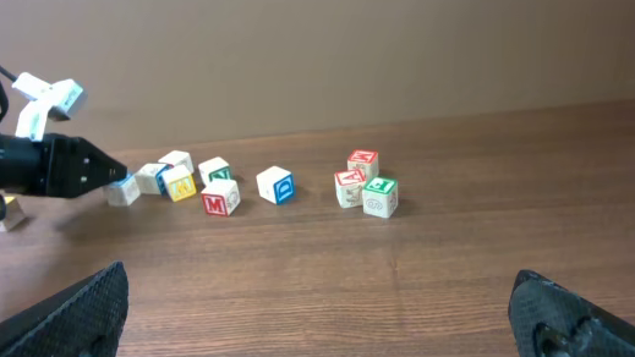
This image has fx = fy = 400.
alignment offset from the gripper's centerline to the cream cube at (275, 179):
left 5.2 centimeters, down 15.6 centimeters
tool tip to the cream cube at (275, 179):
36.6 centimeters
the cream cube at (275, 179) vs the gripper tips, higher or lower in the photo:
higher
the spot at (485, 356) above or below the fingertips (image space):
below
